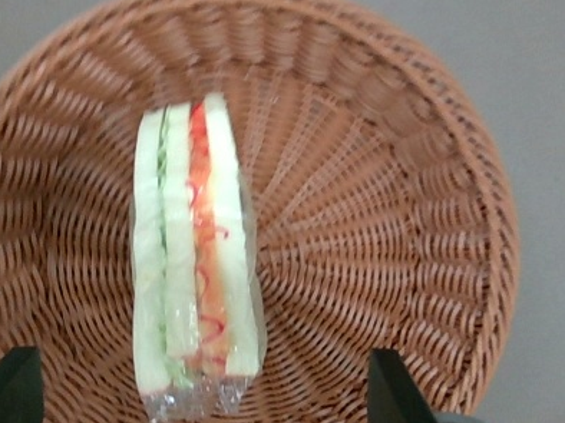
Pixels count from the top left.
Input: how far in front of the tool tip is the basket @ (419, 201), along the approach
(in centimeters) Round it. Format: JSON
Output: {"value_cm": 16}
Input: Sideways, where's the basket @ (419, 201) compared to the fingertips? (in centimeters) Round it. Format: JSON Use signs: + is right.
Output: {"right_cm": 11}
